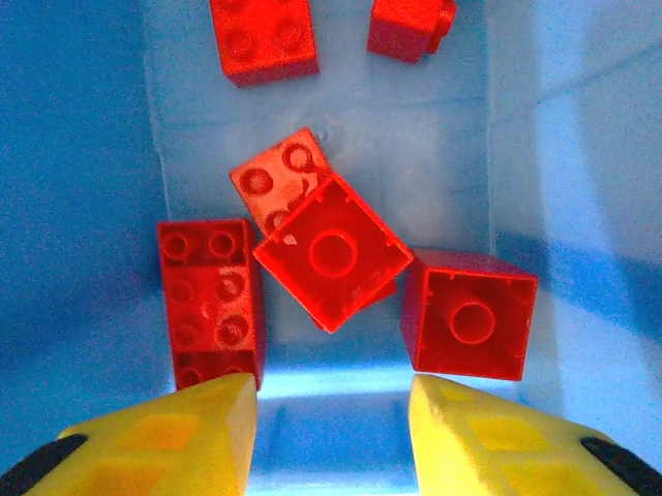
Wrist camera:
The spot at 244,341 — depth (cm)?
~14.2 centimetres

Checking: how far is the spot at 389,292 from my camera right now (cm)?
~15.2 centimetres

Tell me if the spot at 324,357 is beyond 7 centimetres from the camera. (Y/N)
Y

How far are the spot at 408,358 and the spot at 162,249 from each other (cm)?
~10.2 centimetres

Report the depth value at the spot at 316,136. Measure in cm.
~15.3 centimetres

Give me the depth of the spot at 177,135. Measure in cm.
~15.6 centimetres

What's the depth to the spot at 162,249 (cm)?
~13.9 centimetres

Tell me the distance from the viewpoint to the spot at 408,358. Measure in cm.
~16.3 centimetres

